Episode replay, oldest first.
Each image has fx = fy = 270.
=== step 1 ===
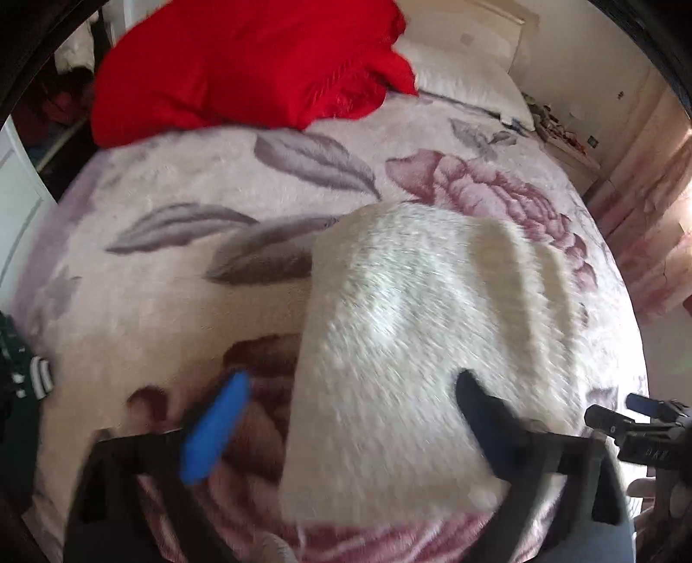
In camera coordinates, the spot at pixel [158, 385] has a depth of 7.9 inches.
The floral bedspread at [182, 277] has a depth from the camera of 10.2 inches.
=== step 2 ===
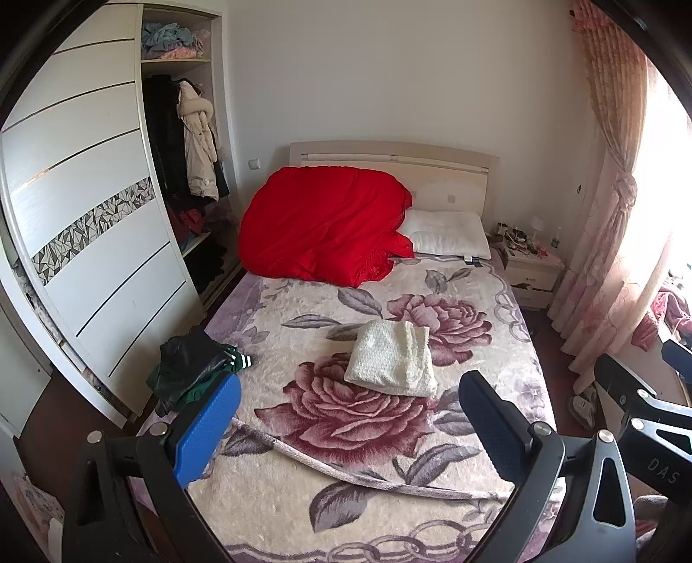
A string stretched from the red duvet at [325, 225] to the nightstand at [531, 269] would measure 49.1 inches.
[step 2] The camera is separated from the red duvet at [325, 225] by 47.4 inches.
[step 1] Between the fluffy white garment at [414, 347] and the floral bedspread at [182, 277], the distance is 10.1 inches.
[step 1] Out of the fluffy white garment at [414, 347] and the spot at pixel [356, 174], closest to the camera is the fluffy white garment at [414, 347].
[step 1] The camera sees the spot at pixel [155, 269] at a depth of 10.1 inches.
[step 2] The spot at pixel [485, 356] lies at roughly 32.8 inches from the camera.
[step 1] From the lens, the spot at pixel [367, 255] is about 7.9 inches away.
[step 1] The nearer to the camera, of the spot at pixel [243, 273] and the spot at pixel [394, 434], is the spot at pixel [394, 434].
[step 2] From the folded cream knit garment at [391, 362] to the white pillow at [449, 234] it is 36.0 inches.
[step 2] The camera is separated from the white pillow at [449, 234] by 53.5 inches.
